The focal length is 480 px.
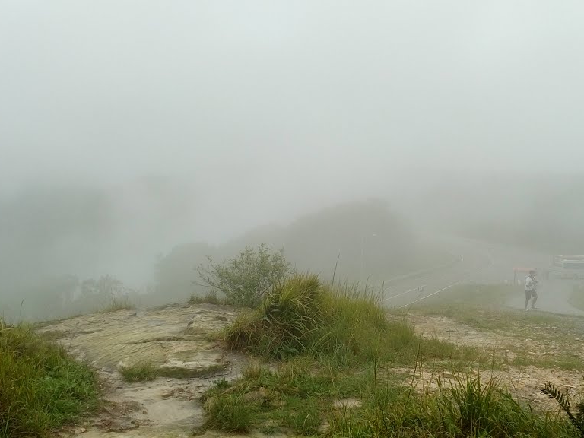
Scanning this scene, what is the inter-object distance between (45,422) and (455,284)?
53.0 m

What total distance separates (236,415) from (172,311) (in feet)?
24.6

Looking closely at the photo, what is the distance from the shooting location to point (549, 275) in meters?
54.7

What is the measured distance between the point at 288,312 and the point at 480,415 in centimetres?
432

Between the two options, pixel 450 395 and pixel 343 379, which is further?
pixel 343 379

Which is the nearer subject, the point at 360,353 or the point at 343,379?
the point at 343,379

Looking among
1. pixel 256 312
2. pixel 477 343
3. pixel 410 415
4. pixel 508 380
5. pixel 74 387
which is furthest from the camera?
pixel 477 343

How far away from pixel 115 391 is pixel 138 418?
1032mm

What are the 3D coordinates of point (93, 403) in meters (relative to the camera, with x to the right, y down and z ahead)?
(-2.26, 2.11, 5.49)

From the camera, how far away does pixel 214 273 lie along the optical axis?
46.6 ft

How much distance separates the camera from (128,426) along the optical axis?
511cm

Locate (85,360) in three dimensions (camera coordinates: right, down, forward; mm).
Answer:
(-3164, 2168, 7383)

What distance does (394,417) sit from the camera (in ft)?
14.1

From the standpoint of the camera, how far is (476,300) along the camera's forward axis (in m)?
33.0

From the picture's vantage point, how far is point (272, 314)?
26.8 ft

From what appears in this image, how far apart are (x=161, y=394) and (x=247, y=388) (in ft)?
3.94

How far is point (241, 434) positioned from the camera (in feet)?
15.8

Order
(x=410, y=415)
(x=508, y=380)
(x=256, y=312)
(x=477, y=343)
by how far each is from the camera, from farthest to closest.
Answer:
(x=477, y=343)
(x=256, y=312)
(x=508, y=380)
(x=410, y=415)

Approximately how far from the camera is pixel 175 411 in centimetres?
559

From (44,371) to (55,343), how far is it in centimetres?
189

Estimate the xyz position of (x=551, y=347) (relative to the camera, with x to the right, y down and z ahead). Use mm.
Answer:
(5629, 2802, 10410)

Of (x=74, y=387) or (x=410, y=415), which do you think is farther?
(x=74, y=387)

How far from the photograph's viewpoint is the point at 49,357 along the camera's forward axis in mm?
6306
